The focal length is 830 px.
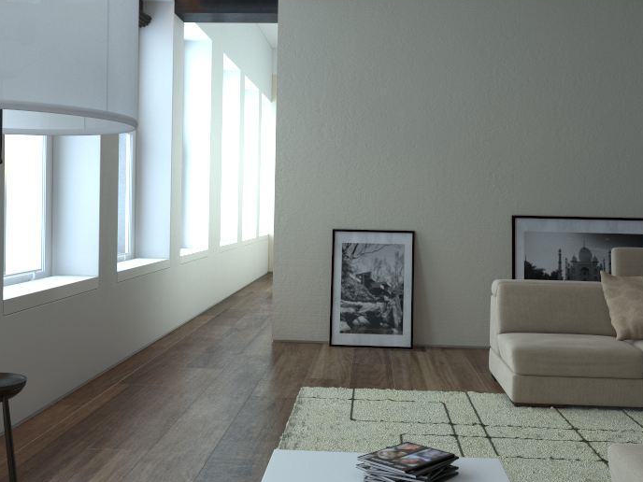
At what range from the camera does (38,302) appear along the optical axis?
4.55 metres

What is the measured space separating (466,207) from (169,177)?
2659 millimetres

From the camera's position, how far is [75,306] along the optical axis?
5117mm

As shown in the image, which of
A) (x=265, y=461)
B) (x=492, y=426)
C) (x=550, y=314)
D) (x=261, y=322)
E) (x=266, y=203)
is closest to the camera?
(x=265, y=461)

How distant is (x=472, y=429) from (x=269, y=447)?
1.11 meters

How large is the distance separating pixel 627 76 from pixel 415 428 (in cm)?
405

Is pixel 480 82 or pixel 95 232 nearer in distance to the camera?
pixel 95 232

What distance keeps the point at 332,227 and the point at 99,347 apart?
7.73ft

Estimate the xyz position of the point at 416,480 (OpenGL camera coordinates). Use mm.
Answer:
(328, -830, -2886)

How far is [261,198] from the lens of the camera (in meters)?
14.7

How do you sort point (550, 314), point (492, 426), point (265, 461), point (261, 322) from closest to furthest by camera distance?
1. point (265, 461)
2. point (492, 426)
3. point (550, 314)
4. point (261, 322)

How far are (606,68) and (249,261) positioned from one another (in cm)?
669

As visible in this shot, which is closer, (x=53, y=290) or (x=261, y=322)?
(x=53, y=290)

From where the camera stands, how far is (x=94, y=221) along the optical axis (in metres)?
5.54

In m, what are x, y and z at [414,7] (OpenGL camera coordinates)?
(0.79, 1.98, -7.01)

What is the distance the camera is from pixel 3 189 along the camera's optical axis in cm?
407

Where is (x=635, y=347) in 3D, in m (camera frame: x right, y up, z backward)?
(1.85, -0.63, -4.92)

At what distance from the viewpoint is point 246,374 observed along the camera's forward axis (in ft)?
18.9

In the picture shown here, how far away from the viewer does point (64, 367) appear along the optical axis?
16.3 feet

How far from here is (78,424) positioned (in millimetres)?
4360

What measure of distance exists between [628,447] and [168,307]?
527 centimetres

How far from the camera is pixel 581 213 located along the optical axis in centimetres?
699

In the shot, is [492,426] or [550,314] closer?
[492,426]
